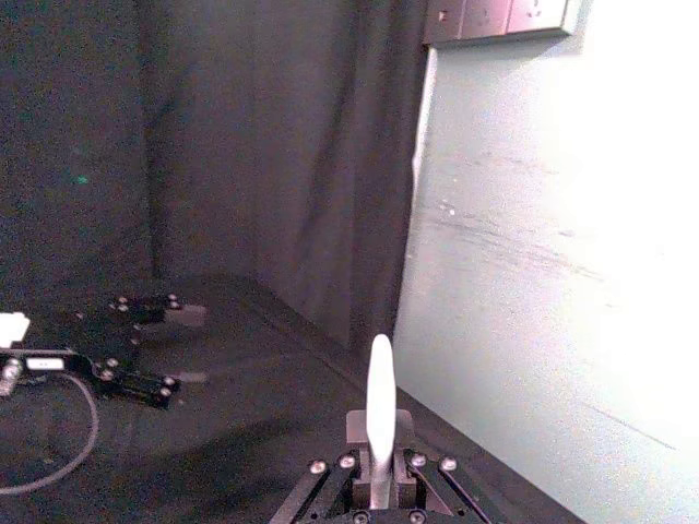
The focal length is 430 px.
- the spoon located at (379, 386) or point (139, 90) farther away: point (139, 90)
- point (123, 93) depth estimate: 635 mm
- point (61, 420) observed depth: 400 mm
- nearest pick (point (499, 209), point (168, 381)): point (168, 381)
